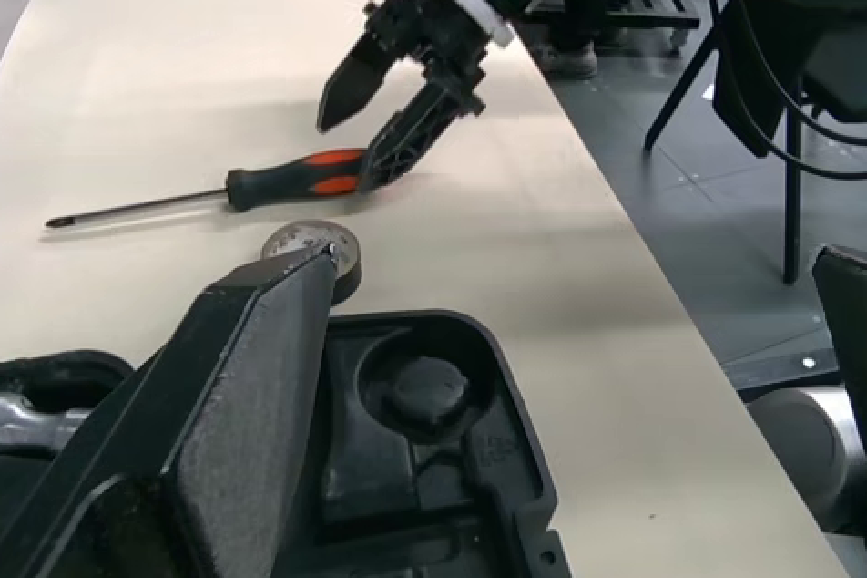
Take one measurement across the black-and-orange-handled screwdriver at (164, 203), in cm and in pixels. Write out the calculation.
Actual size ≈ 16.7 cm
Endpoints: (46, 225), (359, 168)
Apparent size = √((359 − 46)² + (225 − 168)²) = 318 px
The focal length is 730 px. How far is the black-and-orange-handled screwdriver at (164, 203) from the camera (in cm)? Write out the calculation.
Depth = focal length × actual size ÷ apparent size = 730 × 16.7 ÷ 318 = 38.3 cm
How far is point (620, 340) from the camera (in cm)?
35.8
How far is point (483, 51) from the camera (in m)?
0.398
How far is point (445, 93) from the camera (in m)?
0.395
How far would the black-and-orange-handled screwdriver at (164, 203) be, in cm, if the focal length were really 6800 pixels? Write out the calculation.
Depth = focal length × actual size ÷ apparent size = 6800 × 16.7 ÷ 318 = 357.1 cm
